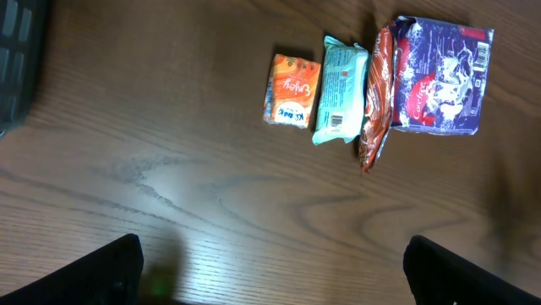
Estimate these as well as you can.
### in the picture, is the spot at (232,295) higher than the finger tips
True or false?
false

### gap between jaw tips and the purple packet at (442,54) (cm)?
~32.3 cm

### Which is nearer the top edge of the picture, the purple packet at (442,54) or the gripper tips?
the purple packet at (442,54)

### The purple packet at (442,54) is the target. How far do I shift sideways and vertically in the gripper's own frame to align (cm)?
right by 19.3 cm, up by 3.7 cm

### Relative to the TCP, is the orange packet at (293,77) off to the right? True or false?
true

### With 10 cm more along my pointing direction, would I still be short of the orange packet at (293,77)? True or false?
true

